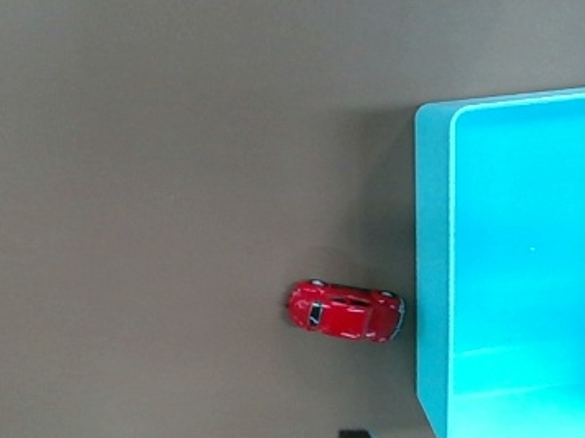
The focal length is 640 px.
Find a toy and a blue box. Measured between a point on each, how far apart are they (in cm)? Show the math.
Toy: pixel (332, 309), depth ≈ 55.6 cm
Blue box: pixel (569, 202), depth ≈ 57.7 cm
Difference in the image plane ≈ 24.1 cm
Depth difference = 57.7 - 55.6 = 2.1 cm
Distance = √(difference in the image plane² + depth difference²) = √(24.1² + 2.1²) = 24.2 cm
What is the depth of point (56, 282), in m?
0.595
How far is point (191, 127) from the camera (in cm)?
56.2
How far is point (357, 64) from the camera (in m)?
0.552
